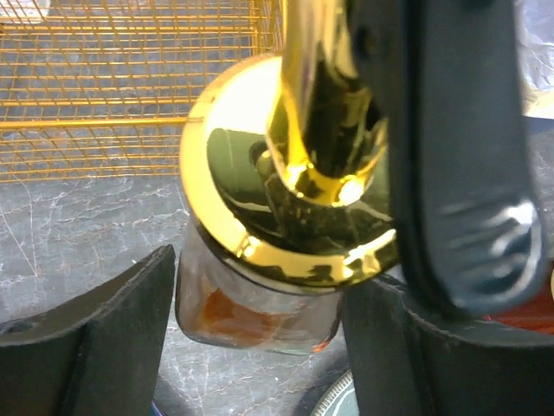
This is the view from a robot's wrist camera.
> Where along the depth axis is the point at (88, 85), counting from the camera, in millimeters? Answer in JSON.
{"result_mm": 340}
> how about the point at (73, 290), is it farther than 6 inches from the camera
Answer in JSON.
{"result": true}
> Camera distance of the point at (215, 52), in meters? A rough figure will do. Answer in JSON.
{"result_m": 0.37}
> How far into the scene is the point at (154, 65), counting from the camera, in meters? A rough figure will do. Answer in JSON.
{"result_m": 0.36}
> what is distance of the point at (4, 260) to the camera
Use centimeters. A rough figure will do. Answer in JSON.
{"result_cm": 28}
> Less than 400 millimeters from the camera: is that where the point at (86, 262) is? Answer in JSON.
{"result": true}
